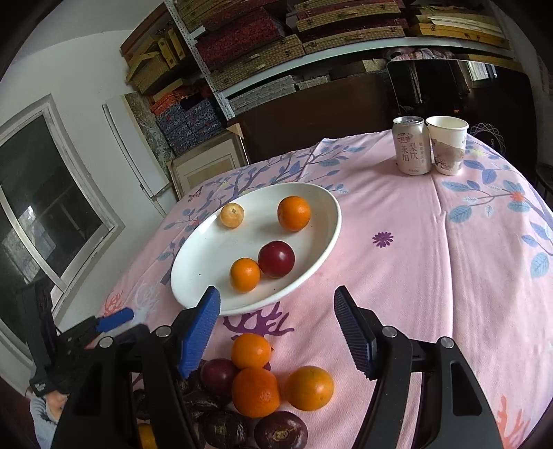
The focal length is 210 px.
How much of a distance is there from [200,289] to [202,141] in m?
1.349

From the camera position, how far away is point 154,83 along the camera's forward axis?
1.038m

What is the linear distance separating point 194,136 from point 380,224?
4.770 ft

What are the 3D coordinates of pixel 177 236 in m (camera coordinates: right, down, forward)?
(-0.235, 0.003, 0.460)

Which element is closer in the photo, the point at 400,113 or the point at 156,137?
the point at 400,113

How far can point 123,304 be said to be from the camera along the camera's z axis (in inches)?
13.30

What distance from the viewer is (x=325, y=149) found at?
49.2cm

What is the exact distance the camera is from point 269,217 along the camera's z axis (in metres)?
0.350

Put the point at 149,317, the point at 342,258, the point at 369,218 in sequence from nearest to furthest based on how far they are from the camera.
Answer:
the point at 342,258 < the point at 369,218 < the point at 149,317

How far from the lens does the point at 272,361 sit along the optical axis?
17.3cm

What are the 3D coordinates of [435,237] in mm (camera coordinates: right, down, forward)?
(177, 3, 192)

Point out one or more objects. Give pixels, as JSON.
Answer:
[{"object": "white plate", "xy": [321, 238]}]

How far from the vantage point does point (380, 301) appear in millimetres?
176

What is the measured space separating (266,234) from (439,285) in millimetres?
241

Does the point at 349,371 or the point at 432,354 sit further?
the point at 349,371

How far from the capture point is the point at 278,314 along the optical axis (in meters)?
0.212

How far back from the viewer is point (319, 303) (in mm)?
204

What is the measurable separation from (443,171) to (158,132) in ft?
5.678
